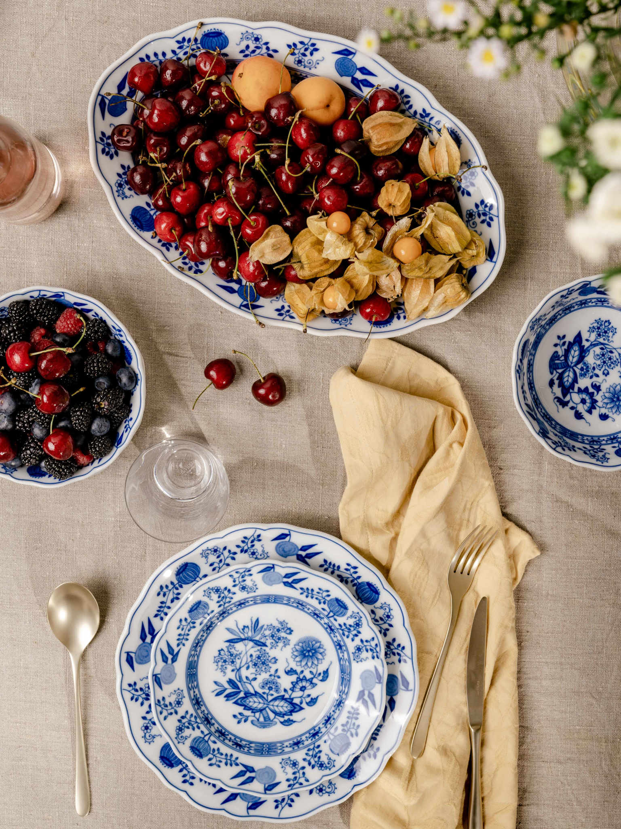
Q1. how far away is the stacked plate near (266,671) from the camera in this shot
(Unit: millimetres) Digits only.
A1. 718

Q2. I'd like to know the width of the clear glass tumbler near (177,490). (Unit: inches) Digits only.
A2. 3.4

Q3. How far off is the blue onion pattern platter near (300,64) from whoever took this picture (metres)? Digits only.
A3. 0.679

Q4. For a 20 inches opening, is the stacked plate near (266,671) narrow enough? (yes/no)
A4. yes

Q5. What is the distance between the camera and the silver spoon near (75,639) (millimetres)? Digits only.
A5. 717

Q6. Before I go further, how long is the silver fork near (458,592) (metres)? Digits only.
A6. 0.208

